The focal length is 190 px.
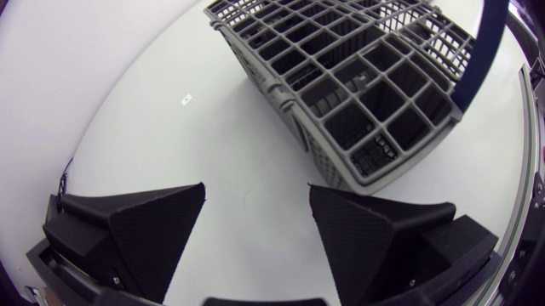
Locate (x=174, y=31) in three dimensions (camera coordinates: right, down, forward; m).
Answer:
(-0.249, -0.298, 0.437)

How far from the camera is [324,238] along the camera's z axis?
8.2 centimetres

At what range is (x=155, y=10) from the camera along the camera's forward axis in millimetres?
427

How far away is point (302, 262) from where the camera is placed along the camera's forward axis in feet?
0.503

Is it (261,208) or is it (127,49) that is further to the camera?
(127,49)

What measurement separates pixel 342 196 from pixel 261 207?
0.431ft

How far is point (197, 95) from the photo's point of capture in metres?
0.284

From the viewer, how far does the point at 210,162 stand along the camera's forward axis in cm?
22.8

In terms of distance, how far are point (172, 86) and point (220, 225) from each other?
264mm

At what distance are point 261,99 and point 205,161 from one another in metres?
0.106

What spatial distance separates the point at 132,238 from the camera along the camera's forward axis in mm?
43

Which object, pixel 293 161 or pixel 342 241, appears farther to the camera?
pixel 293 161

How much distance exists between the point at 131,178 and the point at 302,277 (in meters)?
0.300

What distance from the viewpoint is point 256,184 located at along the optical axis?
19.9 centimetres

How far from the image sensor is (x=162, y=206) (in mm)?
63

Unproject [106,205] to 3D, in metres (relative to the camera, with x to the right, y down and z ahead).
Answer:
(-0.049, 0.021, 0.042)

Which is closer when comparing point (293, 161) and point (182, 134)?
point (293, 161)

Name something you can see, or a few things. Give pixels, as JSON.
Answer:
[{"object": "basket", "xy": [358, 85]}]
